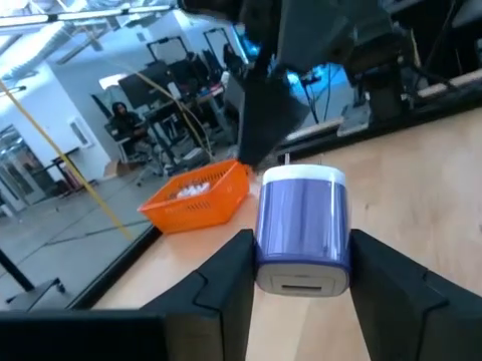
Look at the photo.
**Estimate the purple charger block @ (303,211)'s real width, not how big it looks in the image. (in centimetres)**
2.7 centimetres

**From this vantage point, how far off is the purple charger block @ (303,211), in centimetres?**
9.4 centimetres

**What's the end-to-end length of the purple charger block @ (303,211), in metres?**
0.041 metres

